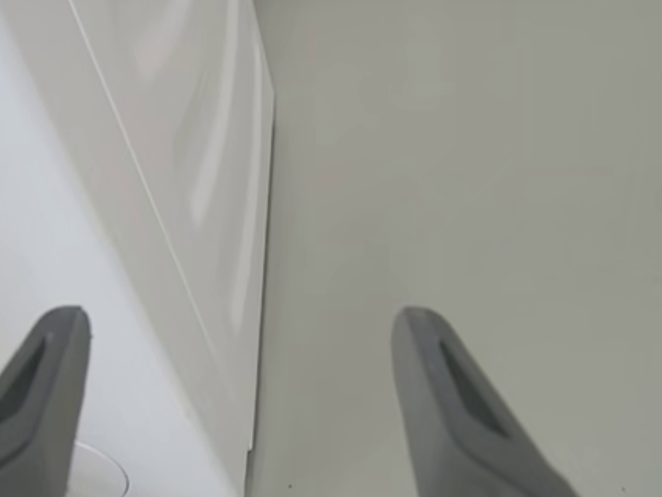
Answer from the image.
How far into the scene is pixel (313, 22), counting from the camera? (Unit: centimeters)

81.2 cm

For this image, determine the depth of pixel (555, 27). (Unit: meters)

0.734 m

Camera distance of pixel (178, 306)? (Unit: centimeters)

34.8 cm

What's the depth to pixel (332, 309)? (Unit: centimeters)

55.4 cm

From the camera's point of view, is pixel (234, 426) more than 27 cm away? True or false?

True

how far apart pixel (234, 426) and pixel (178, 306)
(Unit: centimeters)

11.3 cm

